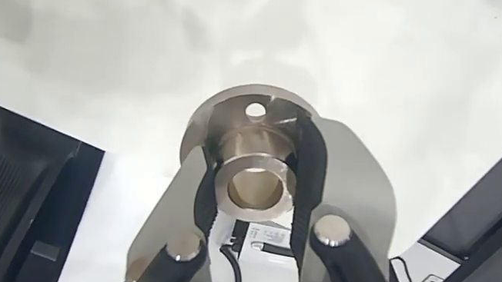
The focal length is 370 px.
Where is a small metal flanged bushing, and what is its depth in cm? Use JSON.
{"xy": [246, 127], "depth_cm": 12.1}
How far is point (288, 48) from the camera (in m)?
0.22
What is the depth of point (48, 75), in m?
0.23
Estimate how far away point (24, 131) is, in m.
0.59
